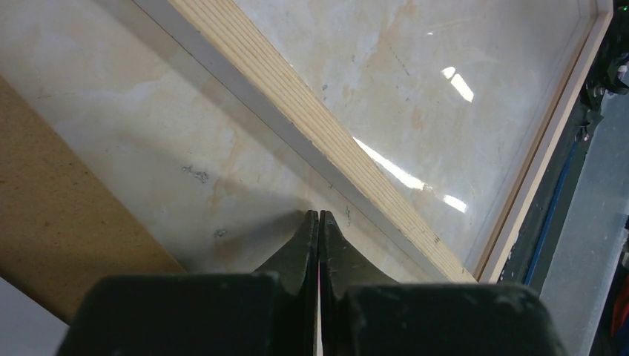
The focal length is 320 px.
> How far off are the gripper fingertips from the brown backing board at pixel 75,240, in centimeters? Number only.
9.1
